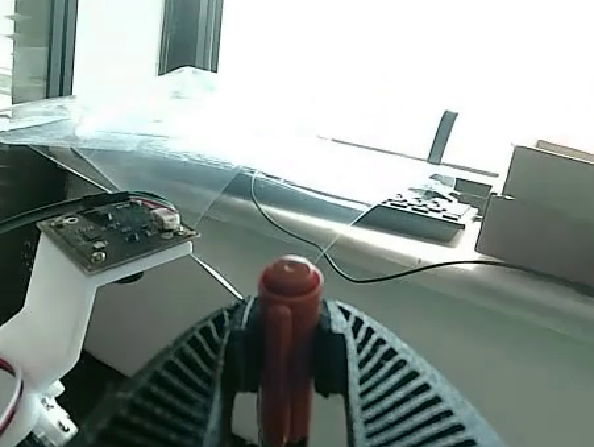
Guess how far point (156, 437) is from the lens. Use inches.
About 3.5 in from the camera.
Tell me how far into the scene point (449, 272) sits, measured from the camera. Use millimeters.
That's 466 mm.
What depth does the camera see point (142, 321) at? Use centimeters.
Around 68.3 cm.
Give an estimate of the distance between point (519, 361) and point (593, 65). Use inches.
Estimated: 14.2 in.
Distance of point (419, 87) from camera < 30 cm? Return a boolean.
False
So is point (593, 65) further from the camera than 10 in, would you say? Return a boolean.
True
